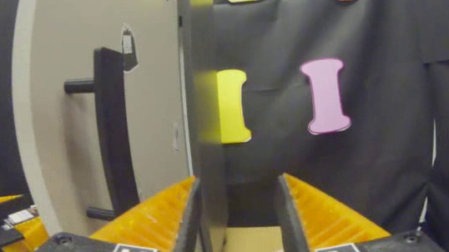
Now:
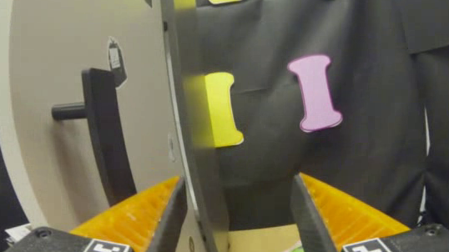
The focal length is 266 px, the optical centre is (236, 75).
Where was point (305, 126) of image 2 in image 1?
[313, 128]
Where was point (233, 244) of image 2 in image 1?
[229, 240]
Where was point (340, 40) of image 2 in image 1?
[354, 45]
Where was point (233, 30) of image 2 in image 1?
[248, 29]
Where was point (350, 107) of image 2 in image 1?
[360, 112]
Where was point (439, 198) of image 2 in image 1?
[440, 210]
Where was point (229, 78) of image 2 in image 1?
[242, 76]
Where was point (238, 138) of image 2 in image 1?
[245, 135]
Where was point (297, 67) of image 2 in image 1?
[309, 69]
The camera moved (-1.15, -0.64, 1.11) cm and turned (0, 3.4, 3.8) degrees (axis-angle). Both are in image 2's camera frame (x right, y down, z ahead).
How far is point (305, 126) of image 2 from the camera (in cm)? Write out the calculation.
Match in image 1: (313, 128)
Lens distortion: too large to triangulate
Depth by eye: about 86.9 cm
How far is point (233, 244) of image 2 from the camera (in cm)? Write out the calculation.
Match in image 1: (229, 240)
Lens distortion: too large to triangulate
Depth by eye: about 70.2 cm
